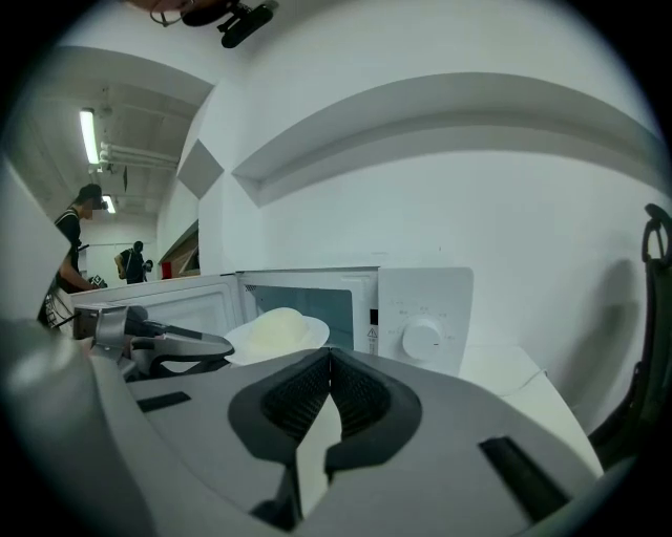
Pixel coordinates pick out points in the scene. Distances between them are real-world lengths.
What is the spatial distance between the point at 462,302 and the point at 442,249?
1.033 feet

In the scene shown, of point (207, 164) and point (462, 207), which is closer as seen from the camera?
point (462, 207)

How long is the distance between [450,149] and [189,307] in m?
0.746

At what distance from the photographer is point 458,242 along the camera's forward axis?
1.176ft

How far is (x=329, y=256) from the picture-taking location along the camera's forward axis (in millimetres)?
553

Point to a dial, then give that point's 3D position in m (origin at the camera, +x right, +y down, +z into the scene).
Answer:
(420, 339), at (0.087, 0.073, 0.144)

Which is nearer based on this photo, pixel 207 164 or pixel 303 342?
pixel 303 342

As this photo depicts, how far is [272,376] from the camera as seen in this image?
0.066m

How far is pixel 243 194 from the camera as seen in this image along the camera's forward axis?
66.6cm

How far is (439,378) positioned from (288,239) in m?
0.655

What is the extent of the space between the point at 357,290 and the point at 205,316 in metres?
0.321

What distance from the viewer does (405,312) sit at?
15.5cm

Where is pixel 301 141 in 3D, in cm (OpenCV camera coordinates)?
(-12.1, -45.6, 47.2)

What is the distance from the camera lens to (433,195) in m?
0.374

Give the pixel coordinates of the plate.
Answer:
(313, 335)

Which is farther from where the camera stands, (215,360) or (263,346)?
(263,346)

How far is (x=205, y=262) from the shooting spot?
28.99 inches

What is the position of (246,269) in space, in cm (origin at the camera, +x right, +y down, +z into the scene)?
(-42.1, 0.3, 68.9)

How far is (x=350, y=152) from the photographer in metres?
0.471
